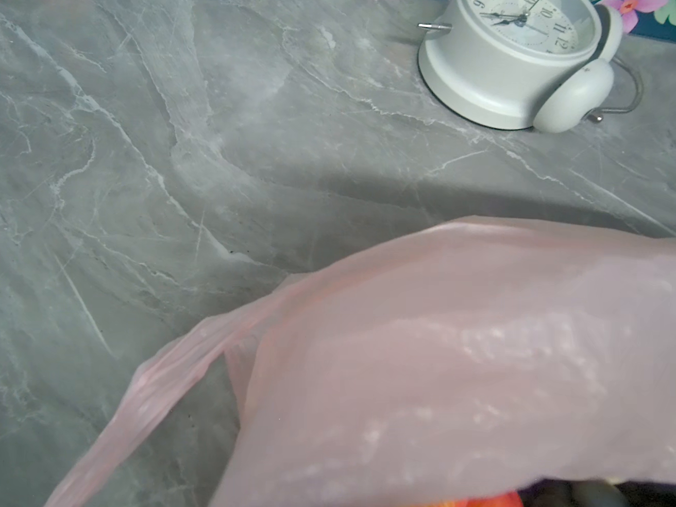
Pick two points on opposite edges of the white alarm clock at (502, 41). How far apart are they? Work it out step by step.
Physical span ≈ 11.9 cm
Opposite edges: (446, 8), (602, 100)
Span in the image = √((602 − 446)² + (100 − 8)²) = 181 px
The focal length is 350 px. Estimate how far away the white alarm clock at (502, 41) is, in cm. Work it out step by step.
Distance from the camera = focal length × physical span ÷ span in the image = 350 × 11.9 ÷ 181 = 23.0 cm
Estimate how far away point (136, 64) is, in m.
0.26
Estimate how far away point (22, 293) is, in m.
0.18
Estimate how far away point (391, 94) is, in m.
0.27
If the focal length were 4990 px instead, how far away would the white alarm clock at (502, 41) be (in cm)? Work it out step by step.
Distance from the camera = focal length × physical span ÷ span in the image = 4990 × 11.9 ÷ 181 = 328.1 cm
